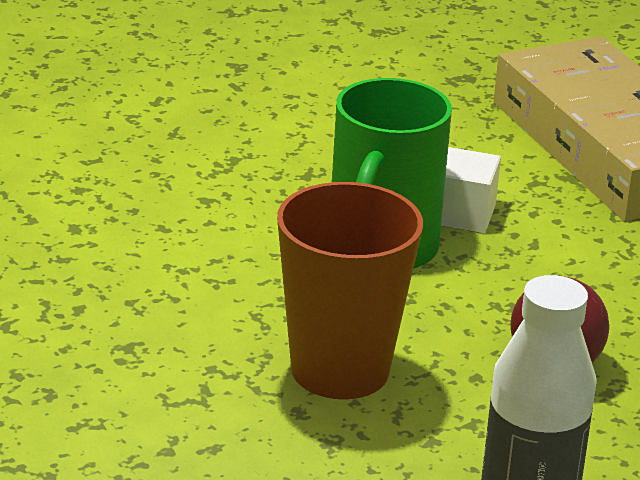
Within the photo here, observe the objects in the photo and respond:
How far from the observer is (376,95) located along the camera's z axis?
1.283 m

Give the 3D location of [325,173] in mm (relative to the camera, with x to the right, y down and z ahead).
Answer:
(4, -45, 1374)

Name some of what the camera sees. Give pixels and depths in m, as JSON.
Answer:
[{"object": "mug", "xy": [396, 151], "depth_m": 1.228}, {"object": "box", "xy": [580, 113], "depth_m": 1.379}]

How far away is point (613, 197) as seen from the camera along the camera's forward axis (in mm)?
1345

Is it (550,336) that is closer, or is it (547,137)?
(550,336)

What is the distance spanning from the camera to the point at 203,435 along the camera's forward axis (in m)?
1.124

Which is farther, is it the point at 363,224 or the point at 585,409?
the point at 363,224

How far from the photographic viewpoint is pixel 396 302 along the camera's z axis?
44.48 inches

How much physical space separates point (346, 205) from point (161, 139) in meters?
0.272

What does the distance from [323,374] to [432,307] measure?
0.120 meters

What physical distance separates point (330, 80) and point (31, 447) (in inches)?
18.65

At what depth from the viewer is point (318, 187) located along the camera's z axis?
115.5cm

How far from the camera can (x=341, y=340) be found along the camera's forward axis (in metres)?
1.130

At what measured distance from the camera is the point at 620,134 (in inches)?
53.42

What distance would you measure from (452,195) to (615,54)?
22.1 cm

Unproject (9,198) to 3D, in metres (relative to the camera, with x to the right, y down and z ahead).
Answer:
(-0.201, -0.027, 1.326)

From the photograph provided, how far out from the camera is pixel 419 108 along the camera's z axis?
128.3 cm

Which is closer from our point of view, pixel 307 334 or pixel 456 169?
pixel 307 334
